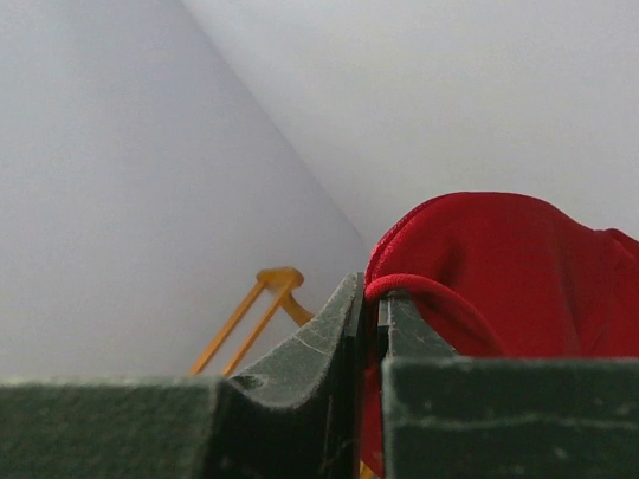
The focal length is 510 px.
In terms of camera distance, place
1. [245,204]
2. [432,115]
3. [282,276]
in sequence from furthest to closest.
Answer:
[245,204] > [282,276] > [432,115]

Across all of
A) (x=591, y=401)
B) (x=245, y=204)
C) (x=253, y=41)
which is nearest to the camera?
(x=591, y=401)

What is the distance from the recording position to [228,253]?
0.986 m

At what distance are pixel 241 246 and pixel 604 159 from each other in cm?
67.7

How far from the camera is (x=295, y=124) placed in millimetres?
948

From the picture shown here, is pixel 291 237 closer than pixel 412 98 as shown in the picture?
No

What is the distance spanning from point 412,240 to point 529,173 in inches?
19.56

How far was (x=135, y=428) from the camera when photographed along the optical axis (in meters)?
0.033

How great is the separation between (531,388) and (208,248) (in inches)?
37.72

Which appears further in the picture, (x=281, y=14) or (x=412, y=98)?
(x=281, y=14)

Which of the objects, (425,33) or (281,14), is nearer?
(425,33)

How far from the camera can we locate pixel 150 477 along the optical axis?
0.032m

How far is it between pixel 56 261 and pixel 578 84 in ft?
2.550

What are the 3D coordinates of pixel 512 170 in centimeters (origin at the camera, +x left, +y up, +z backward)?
(-23.8, 8.4, -60.3)

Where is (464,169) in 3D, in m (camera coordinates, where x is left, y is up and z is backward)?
(-0.196, 0.095, -0.673)

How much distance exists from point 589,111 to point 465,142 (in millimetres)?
190

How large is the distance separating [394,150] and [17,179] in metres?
0.554

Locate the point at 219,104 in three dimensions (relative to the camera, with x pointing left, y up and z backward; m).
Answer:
(0.176, 0.243, -0.948)

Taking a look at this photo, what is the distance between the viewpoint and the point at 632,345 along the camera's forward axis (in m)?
0.177

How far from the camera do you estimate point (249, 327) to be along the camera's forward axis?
2.906 feet

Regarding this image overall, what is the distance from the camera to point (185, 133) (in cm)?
92.4

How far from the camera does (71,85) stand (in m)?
0.834

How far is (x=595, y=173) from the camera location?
1.653 feet
